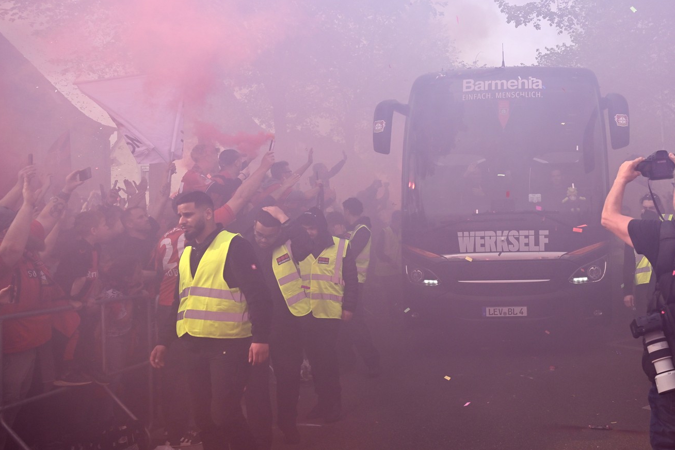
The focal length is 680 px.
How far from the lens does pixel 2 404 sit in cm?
454

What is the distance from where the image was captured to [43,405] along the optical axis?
5047mm

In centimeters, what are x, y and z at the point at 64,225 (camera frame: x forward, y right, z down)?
(757, -301, 0)

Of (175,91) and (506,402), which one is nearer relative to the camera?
(506,402)

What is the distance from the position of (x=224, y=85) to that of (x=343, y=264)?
13.0m

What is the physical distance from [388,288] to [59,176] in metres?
5.26

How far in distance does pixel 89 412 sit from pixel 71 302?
87cm

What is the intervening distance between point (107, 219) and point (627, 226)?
4933 millimetres

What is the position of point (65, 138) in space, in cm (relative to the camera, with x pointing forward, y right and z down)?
(717, -284, -90)

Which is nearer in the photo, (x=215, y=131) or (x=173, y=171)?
(x=173, y=171)

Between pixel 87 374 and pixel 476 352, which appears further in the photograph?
pixel 476 352

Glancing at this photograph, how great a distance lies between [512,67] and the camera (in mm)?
8506

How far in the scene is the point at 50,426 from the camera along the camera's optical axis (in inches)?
196

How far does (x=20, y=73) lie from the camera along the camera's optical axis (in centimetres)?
1423

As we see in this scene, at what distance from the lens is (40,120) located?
15842 mm

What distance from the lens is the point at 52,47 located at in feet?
44.2

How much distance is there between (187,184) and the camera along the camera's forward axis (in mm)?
7693

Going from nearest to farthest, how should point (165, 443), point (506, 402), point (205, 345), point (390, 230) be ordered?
point (205, 345) → point (165, 443) → point (506, 402) → point (390, 230)

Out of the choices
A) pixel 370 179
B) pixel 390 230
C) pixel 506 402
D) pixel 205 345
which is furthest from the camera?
pixel 370 179

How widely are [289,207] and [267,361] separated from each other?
396cm

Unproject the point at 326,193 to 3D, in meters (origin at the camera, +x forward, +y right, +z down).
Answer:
(11.16, -0.17, -0.52)

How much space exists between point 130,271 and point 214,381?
2.19 metres

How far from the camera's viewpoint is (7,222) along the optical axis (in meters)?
5.21
